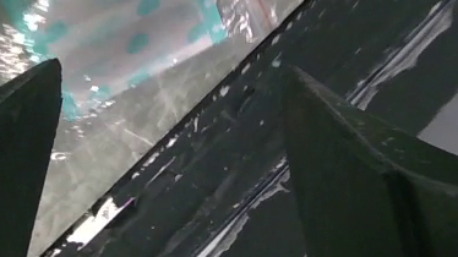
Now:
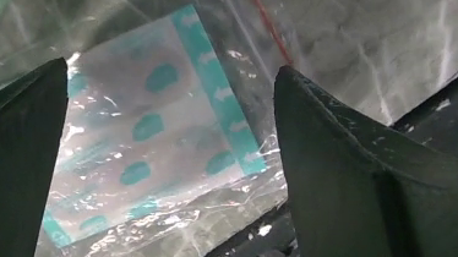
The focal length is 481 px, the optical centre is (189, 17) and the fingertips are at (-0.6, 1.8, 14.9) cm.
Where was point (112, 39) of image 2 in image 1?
out of view
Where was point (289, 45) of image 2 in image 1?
out of view
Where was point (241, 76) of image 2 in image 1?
out of view
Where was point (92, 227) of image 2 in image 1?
[98, 97]
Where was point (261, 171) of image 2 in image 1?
[223, 39]
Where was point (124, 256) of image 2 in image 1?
[119, 126]
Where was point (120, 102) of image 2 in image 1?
out of view
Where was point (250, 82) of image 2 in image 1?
out of view
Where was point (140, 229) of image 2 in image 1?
[134, 97]
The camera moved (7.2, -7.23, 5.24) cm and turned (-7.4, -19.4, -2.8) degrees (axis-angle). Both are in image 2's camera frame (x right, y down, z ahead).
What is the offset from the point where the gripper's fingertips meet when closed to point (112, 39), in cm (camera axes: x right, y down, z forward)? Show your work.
Same point in image 1: out of view, so can't triangulate
Depth ≈ 16.3 cm
Right of the camera = (x − centre x) × depth / focal length = (112 − 189) × 16.3 / 481 = -2.6 cm
Down from the camera = (y − centre y) × depth / focal length = (39 − 17) × 16.3 / 481 = 0.7 cm
From the fingertips = (right, down, depth) − fingertips = (-2.6, 0.7, 16.3) − (-0.6, 1.8, 14.9) = (-2.0, -1.1, 1.4) cm
If I closed now, would that point be between the fingertips? no
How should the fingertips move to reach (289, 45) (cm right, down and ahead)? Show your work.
Same point in image 1: out of view, so can't triangulate
Depth ≈ 16.1 cm
Right of the camera = (x − centre x) × depth / focal length = (289 − 189) × 16.1 / 481 = 3.3 cm
Down from the camera = (y − centre y) × depth / focal length = (45 − 17) × 16.1 / 481 = 0.9 cm
From the fingertips = (right, down, depth) − fingertips = (3.3, 0.9, 16.1) − (-0.6, 1.8, 14.9) = (3.9, -0.9, 1.2) cm
If I closed now, would that point be between the fingertips? maybe
